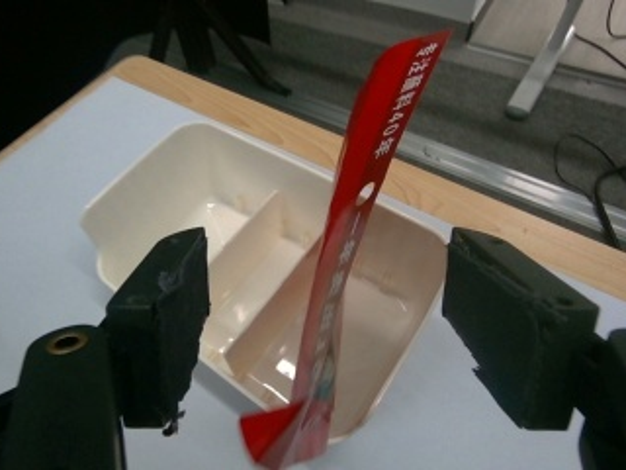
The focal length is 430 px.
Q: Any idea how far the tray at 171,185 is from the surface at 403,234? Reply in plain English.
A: Around 7.9 inches, point to point.
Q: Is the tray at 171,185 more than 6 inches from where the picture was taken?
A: yes
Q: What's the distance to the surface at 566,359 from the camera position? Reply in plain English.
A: That's 2.7 inches.
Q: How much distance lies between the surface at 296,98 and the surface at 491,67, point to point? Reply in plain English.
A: It comes to 28.9 inches.
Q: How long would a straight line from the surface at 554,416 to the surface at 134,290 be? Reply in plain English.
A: Roughly 2.9 inches in a straight line.
